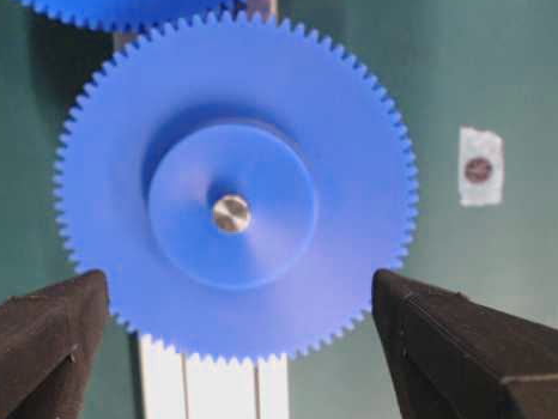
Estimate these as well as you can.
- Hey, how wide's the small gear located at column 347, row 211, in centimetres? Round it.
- 12 centimetres
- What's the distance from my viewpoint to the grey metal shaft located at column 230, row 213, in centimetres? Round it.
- 25 centimetres
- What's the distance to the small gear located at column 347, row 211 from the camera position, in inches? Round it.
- 10 inches
